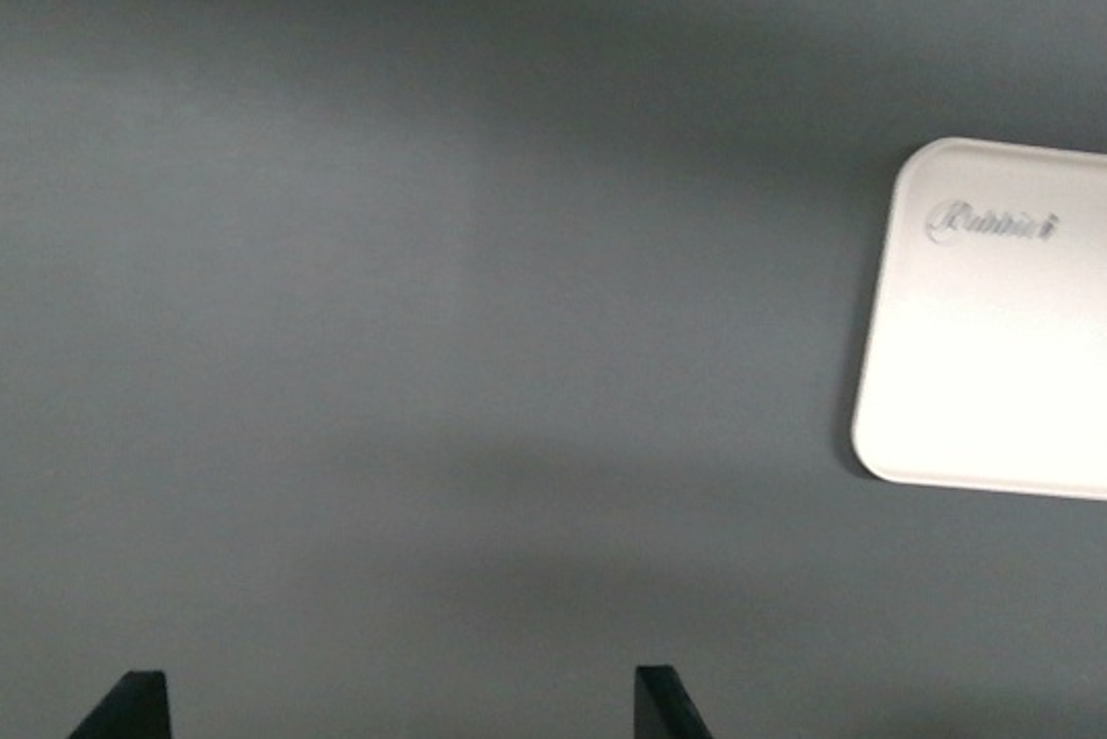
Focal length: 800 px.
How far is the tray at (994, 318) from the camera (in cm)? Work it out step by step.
True size ≈ 22.7 cm
Opposite edges: (976, 489), (1006, 145)
Size in pixels = √((1006 − 976)² + (489 − 145)²) = 345 px
Depth = focal length × true size / size in pixels = 800 × 22.7 / 345 = 52.6 cm
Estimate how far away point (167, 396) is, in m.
0.50
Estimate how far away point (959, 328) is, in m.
0.53
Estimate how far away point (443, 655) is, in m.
0.54
